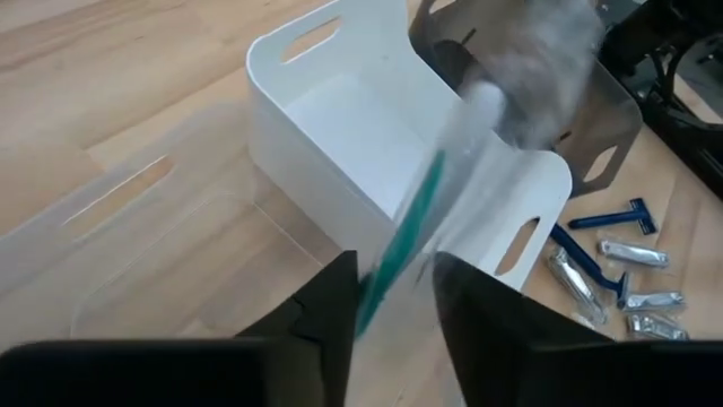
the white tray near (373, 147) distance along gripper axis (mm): 185
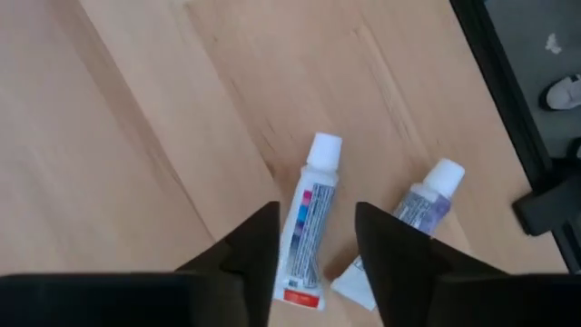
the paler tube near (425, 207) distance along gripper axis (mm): 44
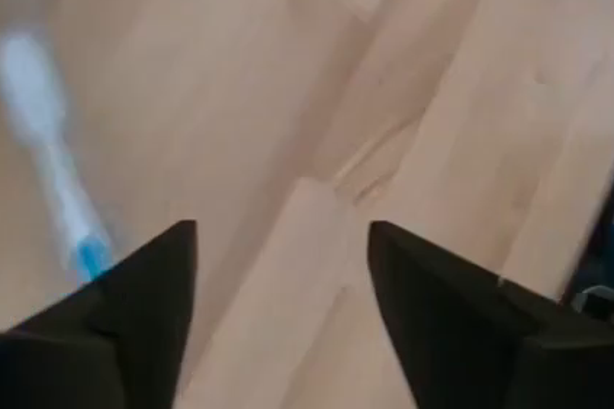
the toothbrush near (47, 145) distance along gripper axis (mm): 60
